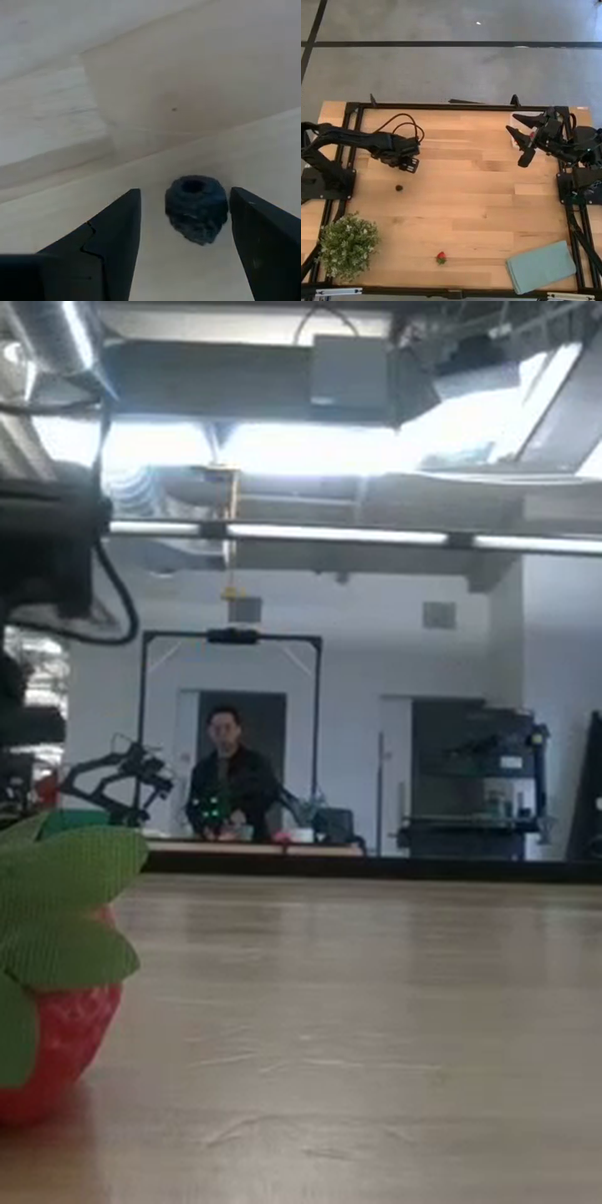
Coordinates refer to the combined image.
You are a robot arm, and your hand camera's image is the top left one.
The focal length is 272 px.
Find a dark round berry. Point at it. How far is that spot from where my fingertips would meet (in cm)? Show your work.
Where the fingertips would meet: pixel (178, 200), depth ≈ 11.0 cm
Dark round berry: pixel (195, 207), depth ≈ 10.0 cm
Forward = object depth − fingertip depth = 10.0 − 11.0 = -1.0 cm
Right of the fingertips ≈ 0.5 cm
Down from the fingertips ≈ 0.1 cm
Distance = √(forward² + right² + down²) = √((-1.0)² + 0.5² + 0.1²) = 1.1 cm
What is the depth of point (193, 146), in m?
0.114
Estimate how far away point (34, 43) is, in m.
0.110
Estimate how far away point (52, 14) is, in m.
0.107
